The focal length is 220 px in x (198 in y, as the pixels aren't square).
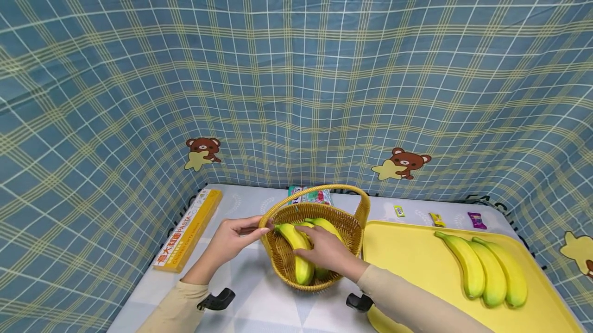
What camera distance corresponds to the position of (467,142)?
559mm

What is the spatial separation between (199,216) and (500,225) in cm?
90.3

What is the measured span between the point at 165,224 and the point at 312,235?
452mm

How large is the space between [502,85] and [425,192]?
1.283 ft

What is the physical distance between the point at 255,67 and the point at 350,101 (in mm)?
232

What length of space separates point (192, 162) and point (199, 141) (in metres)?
0.08

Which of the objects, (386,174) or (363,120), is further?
(386,174)

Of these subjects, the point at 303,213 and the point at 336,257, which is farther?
the point at 303,213

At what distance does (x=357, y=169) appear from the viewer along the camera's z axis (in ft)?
2.31

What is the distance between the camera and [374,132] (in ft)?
1.95

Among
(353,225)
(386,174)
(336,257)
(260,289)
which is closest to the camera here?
(336,257)

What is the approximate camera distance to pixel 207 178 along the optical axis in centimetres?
80.1

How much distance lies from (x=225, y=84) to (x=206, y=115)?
0.13m

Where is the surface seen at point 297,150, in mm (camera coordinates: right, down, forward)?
(-3, -53, 631)

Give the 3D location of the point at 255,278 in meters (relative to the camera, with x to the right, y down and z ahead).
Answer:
(-0.111, 0.313, 0.554)

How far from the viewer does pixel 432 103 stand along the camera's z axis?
19.83 inches

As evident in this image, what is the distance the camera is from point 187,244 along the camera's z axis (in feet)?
1.94

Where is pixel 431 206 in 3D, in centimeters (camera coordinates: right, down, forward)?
(44.3, 14.7, 73.1)

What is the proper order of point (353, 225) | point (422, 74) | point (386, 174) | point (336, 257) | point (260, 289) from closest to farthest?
point (336, 257), point (422, 74), point (260, 289), point (353, 225), point (386, 174)

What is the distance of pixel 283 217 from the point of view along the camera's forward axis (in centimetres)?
64.3

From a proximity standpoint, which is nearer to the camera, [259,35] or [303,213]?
[259,35]

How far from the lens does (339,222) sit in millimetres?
649

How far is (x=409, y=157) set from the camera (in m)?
0.62
